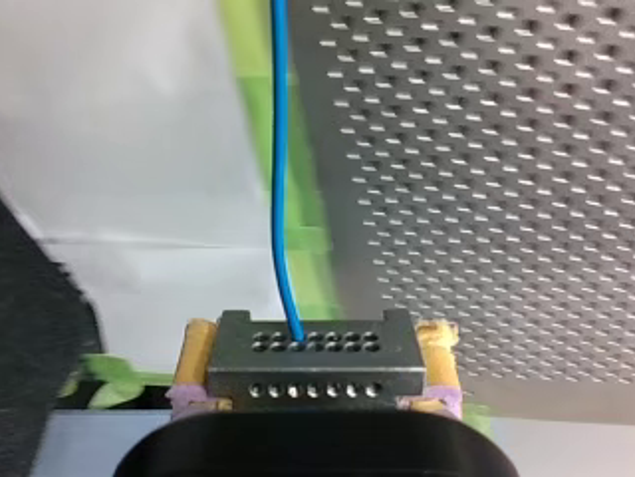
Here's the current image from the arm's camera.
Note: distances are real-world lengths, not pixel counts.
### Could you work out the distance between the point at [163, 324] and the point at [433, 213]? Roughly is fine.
13 in

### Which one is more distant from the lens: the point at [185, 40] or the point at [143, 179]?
the point at [143, 179]

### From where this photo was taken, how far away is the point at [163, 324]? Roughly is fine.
25 in

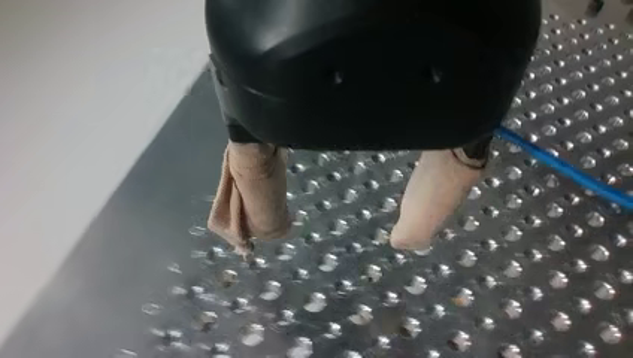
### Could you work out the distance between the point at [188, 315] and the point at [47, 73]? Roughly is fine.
8 in

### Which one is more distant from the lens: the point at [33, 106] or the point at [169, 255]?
the point at [33, 106]

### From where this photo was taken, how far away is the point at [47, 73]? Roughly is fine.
11 in

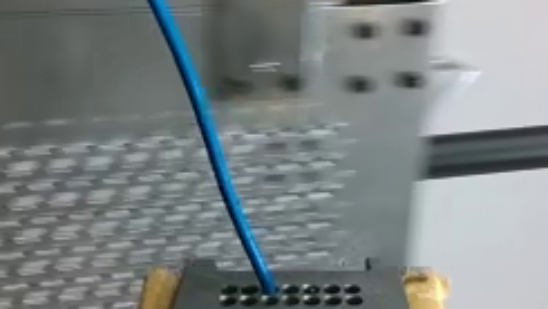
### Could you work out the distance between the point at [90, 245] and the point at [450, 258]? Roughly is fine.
10 in

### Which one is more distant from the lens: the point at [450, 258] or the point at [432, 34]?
the point at [450, 258]

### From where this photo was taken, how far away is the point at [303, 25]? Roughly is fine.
14 in

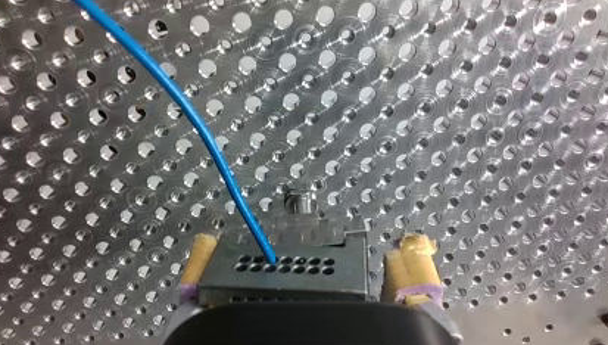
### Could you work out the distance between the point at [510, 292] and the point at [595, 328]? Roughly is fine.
3 in

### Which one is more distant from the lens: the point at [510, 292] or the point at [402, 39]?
the point at [510, 292]

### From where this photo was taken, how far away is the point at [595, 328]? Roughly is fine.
12 in

